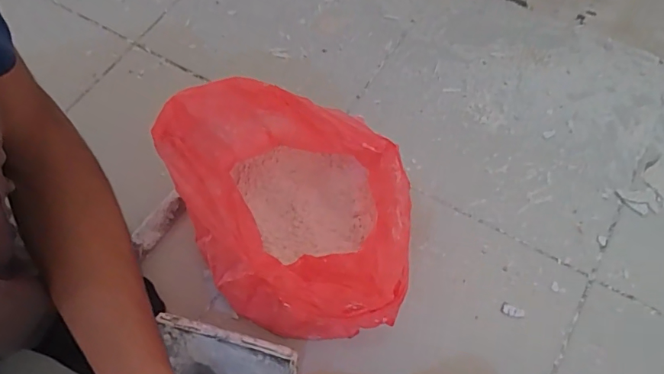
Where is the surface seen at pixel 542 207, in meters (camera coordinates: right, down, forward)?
(0.216, 0.022, 0.478)

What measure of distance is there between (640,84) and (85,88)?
0.665 meters

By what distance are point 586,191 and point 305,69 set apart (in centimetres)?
34.5

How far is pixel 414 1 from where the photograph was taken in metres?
0.612

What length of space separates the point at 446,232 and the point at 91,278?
1.054ft

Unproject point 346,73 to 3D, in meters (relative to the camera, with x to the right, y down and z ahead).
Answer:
(0.017, -0.137, 0.563)

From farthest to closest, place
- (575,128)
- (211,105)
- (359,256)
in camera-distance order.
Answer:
(575,128) → (211,105) → (359,256)

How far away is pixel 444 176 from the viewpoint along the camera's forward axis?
499 millimetres

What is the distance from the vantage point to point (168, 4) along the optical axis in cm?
64.9

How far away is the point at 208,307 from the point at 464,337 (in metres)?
0.252

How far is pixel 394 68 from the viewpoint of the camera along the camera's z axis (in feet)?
1.844

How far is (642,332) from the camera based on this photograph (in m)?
0.422

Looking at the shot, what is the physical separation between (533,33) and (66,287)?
0.563 m

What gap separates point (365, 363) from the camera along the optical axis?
427 mm

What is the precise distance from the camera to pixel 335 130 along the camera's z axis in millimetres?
418

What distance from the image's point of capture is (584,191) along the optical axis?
1.579ft

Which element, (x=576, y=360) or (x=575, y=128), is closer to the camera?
(x=576, y=360)

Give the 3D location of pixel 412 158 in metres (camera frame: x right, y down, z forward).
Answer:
(0.088, -0.031, 0.510)

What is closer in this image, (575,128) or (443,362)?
(443,362)

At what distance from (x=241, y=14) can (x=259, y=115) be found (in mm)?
283

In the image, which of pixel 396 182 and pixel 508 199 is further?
pixel 508 199

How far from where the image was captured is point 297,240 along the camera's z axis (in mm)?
461

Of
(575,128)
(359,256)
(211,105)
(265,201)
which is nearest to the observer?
(359,256)
